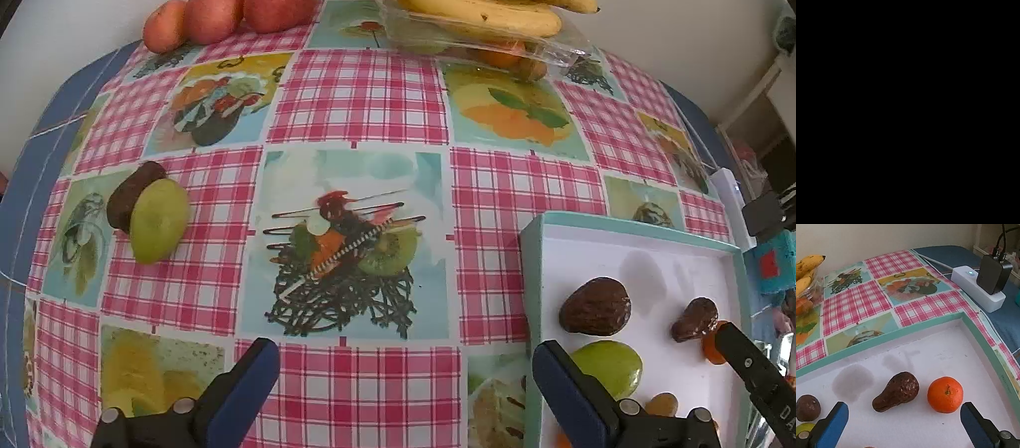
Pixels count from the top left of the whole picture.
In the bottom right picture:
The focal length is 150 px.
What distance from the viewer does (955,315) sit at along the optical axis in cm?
20.3

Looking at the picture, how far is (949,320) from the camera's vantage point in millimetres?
206

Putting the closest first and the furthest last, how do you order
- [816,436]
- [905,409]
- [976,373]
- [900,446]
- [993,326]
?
[816,436]
[900,446]
[905,409]
[976,373]
[993,326]

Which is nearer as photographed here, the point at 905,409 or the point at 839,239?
the point at 905,409

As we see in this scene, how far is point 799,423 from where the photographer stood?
0.14m

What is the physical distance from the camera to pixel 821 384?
7.06 inches

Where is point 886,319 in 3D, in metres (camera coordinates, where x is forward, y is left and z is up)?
(0.233, 0.034, 0.026)

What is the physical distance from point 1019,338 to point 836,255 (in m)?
0.46

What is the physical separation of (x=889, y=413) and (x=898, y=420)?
0.01 m

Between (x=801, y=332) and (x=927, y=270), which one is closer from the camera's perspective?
(x=801, y=332)

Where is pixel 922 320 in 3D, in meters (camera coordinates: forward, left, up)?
(0.232, -0.023, 0.025)

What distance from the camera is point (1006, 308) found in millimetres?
256

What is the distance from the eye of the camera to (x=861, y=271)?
35.0 centimetres

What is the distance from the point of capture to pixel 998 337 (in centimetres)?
21.4

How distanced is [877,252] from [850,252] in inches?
3.01

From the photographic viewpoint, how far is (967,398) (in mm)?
161

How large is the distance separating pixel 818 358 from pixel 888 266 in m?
0.27
